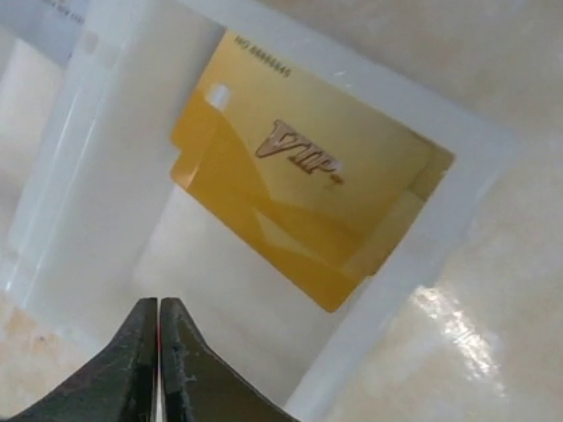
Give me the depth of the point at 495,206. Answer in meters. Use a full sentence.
Seen from the camera, the point at 495,206 lies at a depth of 0.226 meters.
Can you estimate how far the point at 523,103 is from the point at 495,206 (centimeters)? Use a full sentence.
The distance from the point at 495,206 to the point at 523,103 is 3.7 centimeters.
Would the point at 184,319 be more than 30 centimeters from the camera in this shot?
No.
